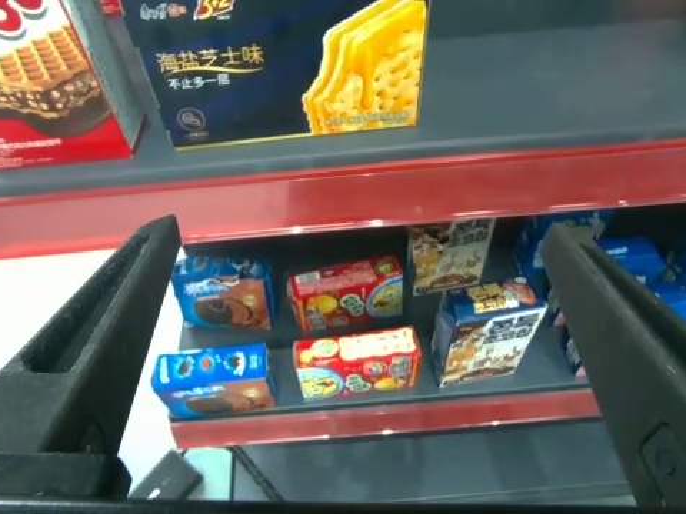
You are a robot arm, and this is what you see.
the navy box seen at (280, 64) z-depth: 25.4 cm.
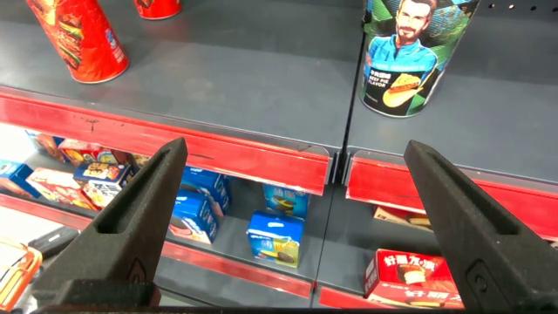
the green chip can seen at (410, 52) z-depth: 23.3 cm.
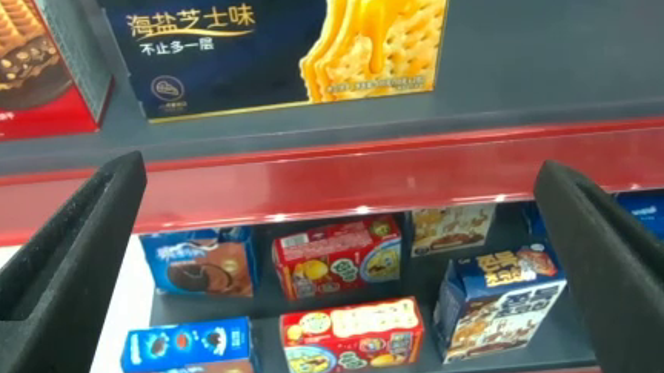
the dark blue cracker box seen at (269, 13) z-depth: 22.4 cm.
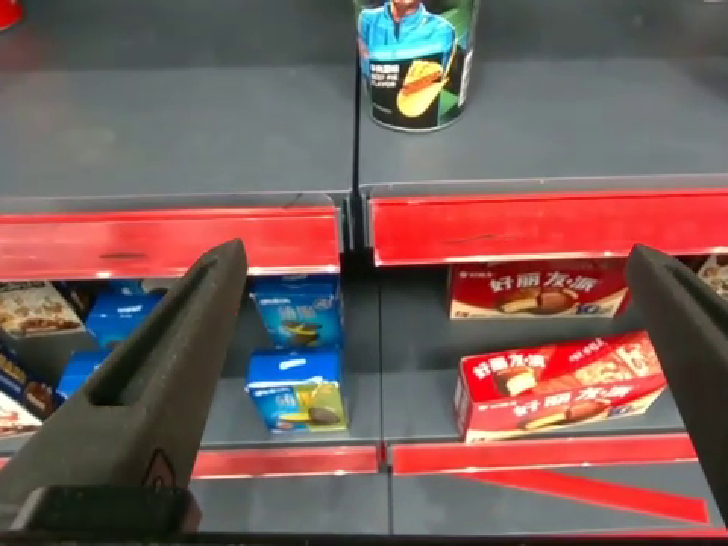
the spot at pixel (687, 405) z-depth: 9.2 cm.
